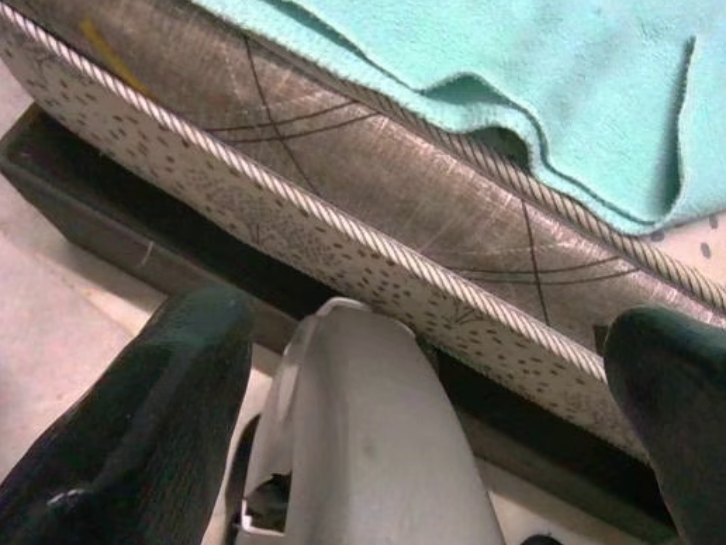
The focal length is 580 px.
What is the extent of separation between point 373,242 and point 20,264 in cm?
48.2

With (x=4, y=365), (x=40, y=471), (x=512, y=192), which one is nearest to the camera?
(x=40, y=471)

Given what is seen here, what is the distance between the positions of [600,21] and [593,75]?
0.034 meters

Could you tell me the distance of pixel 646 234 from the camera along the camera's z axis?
0.834ft

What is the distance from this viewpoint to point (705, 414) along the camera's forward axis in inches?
2.80

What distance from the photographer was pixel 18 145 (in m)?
0.396

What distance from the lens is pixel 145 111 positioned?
0.280 meters

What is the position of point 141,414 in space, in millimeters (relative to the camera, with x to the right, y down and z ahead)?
(-25, 16, 64)

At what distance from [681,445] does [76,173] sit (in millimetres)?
420

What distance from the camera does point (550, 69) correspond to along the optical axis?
0.844 ft

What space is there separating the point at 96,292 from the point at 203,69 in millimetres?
426

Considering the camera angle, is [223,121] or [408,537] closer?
[408,537]

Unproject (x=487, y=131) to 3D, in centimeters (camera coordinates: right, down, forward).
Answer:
(5.5, -6.1, 24.6)

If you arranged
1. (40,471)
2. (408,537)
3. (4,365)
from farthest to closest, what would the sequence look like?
(4,365)
(408,537)
(40,471)

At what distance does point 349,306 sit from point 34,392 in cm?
40.7

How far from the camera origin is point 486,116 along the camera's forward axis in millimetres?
240

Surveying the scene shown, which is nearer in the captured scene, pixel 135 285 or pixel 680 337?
pixel 680 337

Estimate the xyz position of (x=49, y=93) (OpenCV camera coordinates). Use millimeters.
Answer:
(-169, -96, 316)

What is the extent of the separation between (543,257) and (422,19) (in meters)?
0.120

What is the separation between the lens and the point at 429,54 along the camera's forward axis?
24.5 cm

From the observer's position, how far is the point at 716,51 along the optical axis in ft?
0.953

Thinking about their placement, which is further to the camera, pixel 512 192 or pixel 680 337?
pixel 512 192

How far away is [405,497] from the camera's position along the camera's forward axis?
167 millimetres
